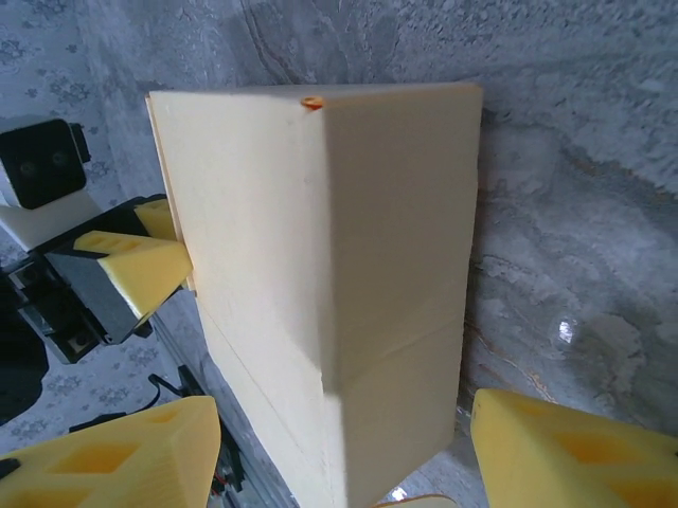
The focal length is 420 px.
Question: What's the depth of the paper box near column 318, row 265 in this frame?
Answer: 8.1 centimeters

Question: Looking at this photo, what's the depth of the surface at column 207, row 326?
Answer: 22.0 centimeters

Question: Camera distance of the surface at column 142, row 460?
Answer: 6.3 centimeters

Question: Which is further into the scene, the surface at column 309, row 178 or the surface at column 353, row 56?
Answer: the surface at column 353, row 56

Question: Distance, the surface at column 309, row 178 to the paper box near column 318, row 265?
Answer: 1.7 centimeters

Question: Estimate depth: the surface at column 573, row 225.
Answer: 8.6 centimeters

